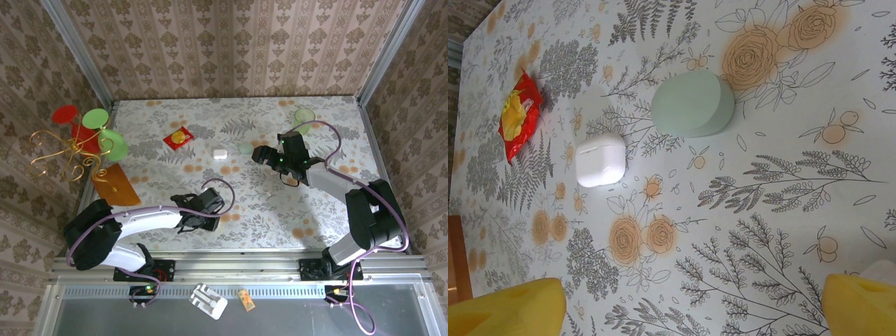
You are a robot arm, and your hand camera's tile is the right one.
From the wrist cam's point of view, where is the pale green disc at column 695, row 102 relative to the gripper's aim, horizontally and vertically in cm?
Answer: right 0 centimeters / up 4 centimeters
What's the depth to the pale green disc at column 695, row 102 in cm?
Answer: ~19 centimeters
